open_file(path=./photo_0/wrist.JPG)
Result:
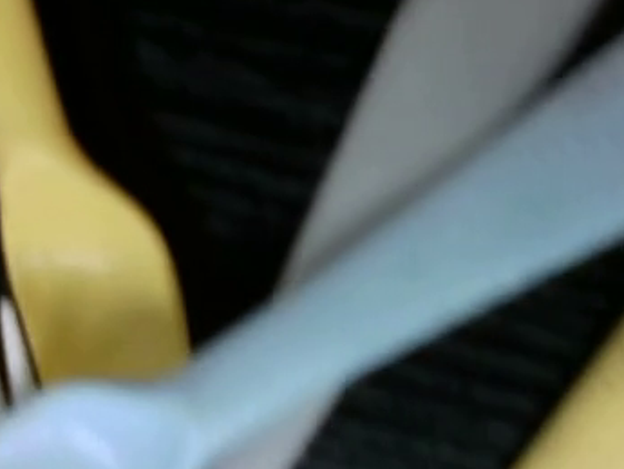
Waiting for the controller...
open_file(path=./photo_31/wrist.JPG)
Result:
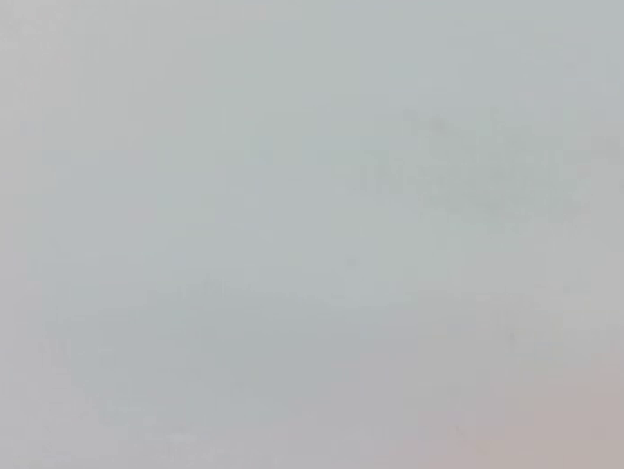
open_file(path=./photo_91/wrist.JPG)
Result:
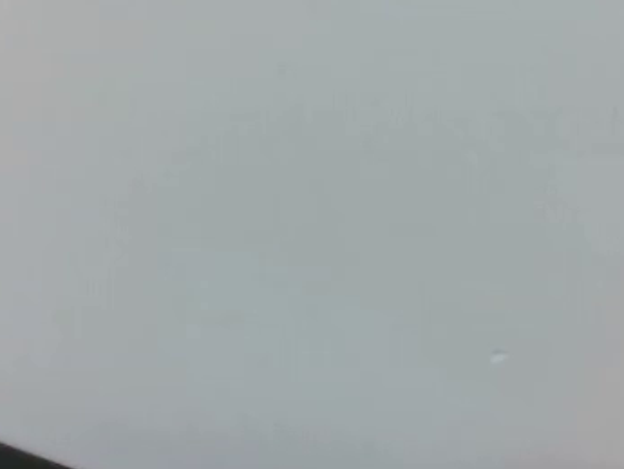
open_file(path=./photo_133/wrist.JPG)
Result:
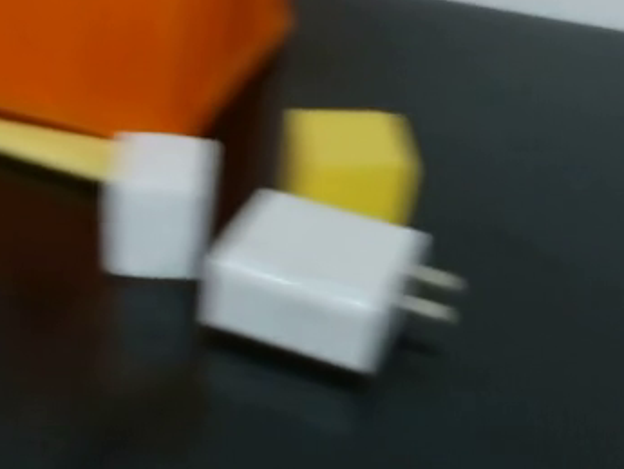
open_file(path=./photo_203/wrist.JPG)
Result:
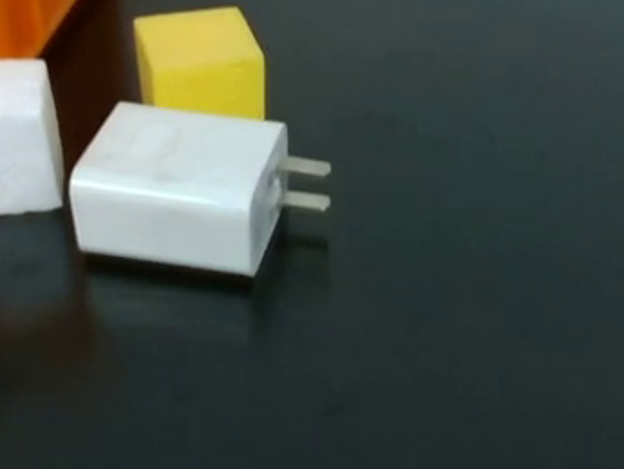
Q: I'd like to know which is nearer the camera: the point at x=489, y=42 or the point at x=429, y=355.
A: the point at x=429, y=355
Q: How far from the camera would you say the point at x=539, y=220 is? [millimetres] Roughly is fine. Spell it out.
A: three hundred forty-seven millimetres
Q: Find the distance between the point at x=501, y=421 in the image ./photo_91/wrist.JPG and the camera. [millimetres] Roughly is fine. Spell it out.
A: two hundred ninety-six millimetres
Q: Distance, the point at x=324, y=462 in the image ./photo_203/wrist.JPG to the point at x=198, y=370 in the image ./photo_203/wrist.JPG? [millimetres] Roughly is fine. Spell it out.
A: forty-four millimetres
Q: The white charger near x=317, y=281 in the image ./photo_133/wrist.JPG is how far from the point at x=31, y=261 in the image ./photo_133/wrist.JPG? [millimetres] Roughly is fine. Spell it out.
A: ninety-three millimetres
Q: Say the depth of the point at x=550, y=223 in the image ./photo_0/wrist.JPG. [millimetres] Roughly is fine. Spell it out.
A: one hundred sixty-seven millimetres
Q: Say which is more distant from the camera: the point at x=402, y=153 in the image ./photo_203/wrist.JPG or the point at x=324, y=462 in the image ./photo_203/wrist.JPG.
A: the point at x=402, y=153 in the image ./photo_203/wrist.JPG
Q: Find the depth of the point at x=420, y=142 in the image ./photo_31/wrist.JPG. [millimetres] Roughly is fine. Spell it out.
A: three hundred one millimetres
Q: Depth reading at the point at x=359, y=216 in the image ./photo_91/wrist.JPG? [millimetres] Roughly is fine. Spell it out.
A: three hundred three millimetres
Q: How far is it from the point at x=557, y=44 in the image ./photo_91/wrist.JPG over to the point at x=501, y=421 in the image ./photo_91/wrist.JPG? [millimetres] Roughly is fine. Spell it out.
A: one hundred three millimetres
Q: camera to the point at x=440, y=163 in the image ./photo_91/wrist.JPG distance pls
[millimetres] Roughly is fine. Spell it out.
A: two hundred eighty-five millimetres
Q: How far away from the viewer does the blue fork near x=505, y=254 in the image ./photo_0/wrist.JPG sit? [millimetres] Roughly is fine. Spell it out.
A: one hundred sixty-eight millimetres
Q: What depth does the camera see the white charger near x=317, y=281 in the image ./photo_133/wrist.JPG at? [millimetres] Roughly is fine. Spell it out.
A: three hundred thirteen millimetres
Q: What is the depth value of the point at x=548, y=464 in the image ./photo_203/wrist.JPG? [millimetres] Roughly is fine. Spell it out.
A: two hundred seventy millimetres
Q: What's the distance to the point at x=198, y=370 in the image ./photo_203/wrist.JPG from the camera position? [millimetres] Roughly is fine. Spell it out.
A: two hundred eighty-eight millimetres
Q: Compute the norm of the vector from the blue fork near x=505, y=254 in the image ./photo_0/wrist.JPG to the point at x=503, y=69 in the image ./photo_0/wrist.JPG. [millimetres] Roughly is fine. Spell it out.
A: twenty-nine millimetres
